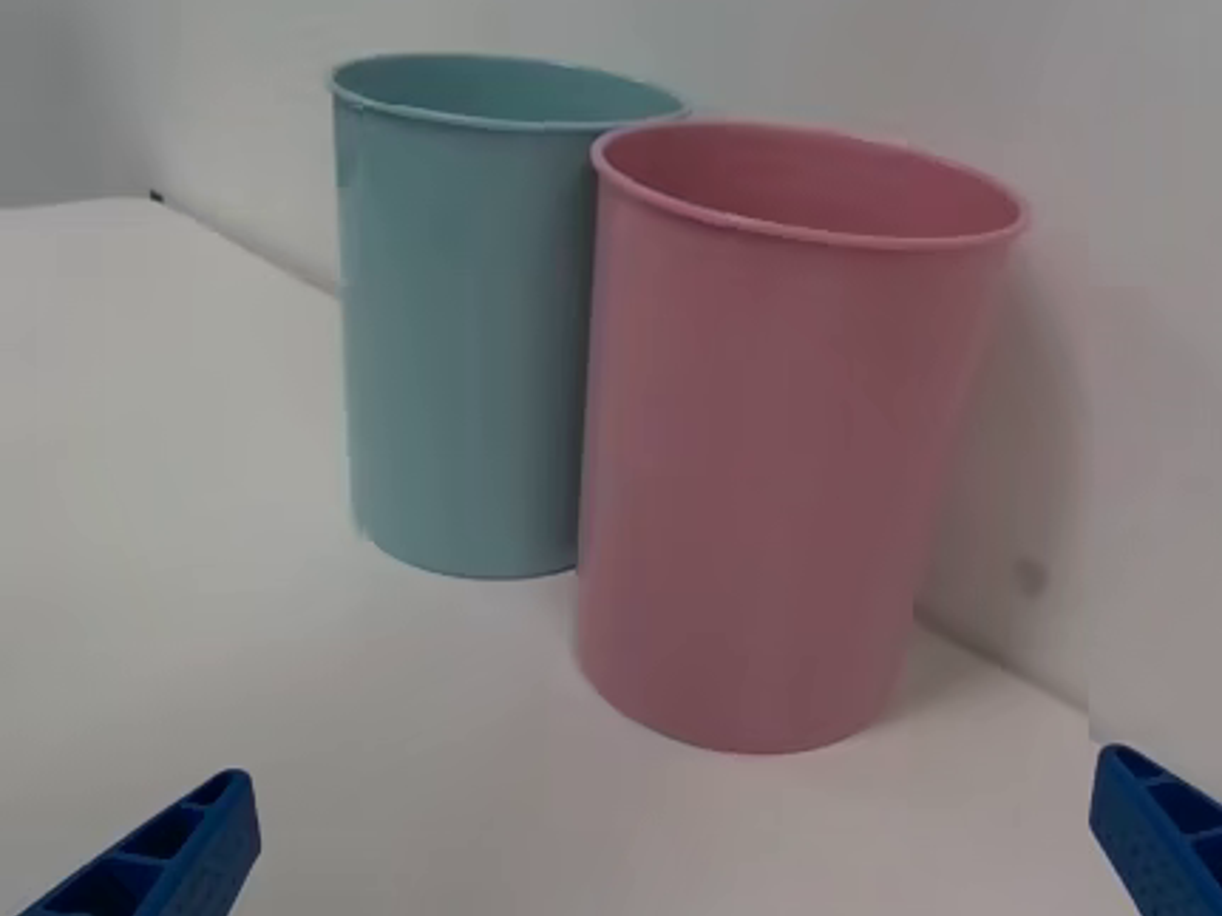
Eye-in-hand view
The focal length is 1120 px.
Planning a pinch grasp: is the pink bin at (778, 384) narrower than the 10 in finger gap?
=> Yes
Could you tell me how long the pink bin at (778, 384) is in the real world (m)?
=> Probably 0.265 m.
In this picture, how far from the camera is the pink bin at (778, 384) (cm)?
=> It's about 38.3 cm away.
